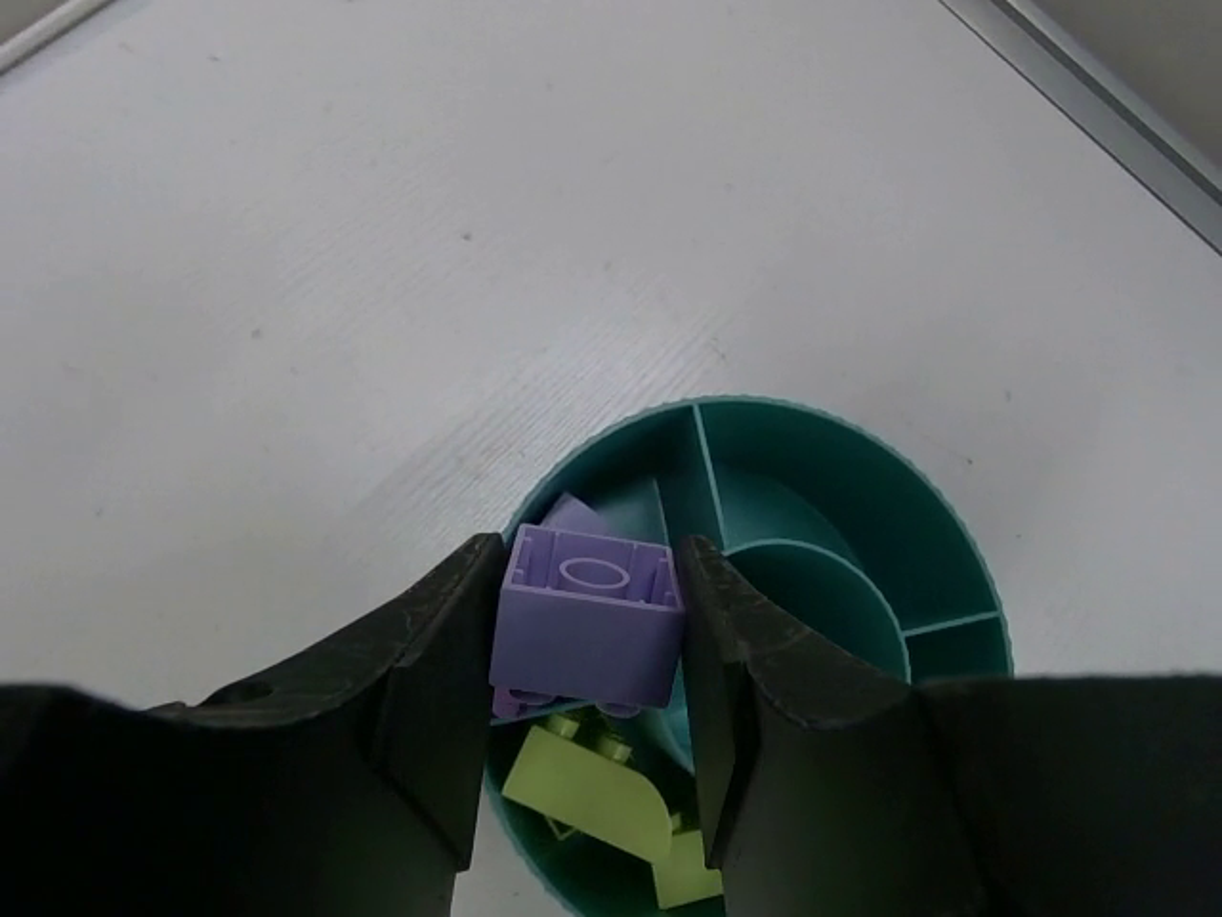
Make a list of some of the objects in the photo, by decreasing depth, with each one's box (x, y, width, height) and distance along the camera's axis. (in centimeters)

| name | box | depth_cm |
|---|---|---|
| teal round divided container | [487, 397, 525, 520] | 27.5 |
| yellow-green toy block | [502, 716, 170, 148] | 19.5 |

